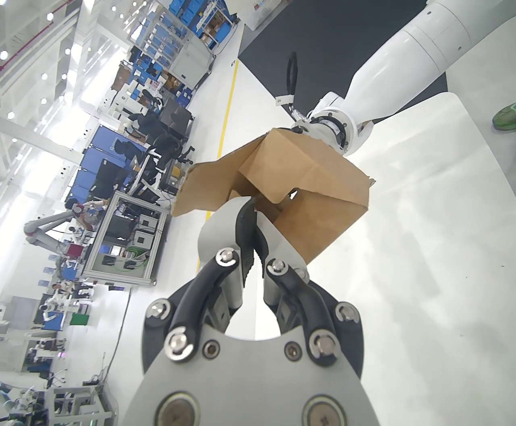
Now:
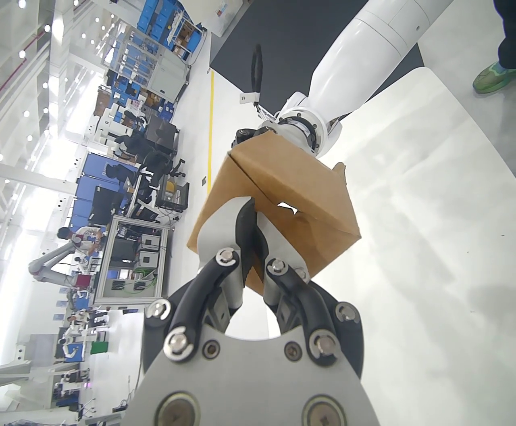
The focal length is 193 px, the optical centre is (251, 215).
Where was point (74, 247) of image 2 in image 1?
[72, 216]
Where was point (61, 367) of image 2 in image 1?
[38, 333]
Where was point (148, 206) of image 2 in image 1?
[151, 187]
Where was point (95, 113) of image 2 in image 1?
[112, 87]
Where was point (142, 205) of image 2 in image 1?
[146, 185]
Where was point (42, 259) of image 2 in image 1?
[38, 222]
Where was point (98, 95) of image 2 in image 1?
[119, 70]
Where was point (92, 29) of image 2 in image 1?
[123, 3]
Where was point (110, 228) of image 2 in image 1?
[110, 203]
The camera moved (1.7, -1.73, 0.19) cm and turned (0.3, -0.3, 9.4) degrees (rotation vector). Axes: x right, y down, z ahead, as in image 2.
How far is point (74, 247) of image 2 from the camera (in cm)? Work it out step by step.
In image 1: (72, 216)
Lens distortion: too large to triangulate
Estimated depth ≈ 271.0 cm
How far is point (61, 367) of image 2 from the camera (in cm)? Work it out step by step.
In image 1: (38, 333)
Lens distortion: too large to triangulate
Estimated depth ≈ 571.1 cm
